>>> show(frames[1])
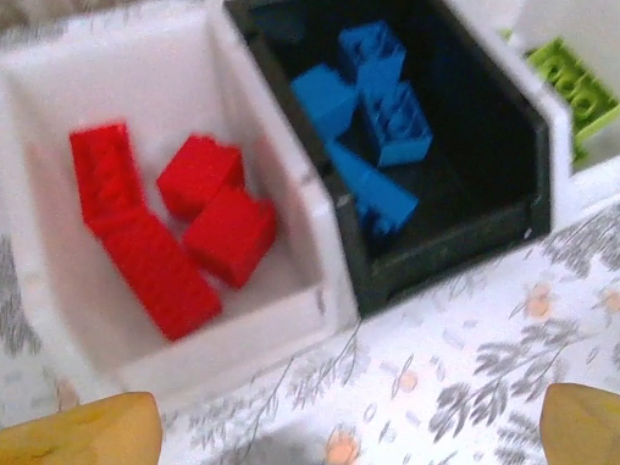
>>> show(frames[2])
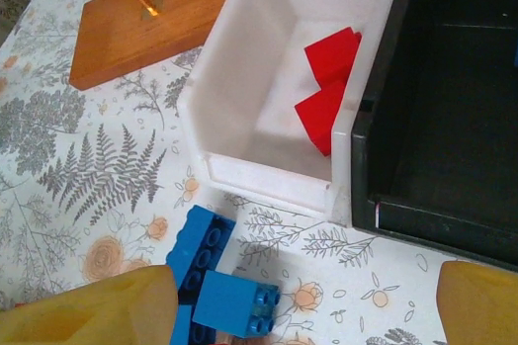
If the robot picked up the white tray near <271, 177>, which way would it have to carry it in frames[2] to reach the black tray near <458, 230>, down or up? down
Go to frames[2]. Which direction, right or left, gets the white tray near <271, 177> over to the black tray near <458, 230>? right
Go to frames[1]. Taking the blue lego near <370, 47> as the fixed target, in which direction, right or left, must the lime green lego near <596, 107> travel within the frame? left
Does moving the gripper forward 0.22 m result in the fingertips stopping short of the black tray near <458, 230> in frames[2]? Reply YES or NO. NO
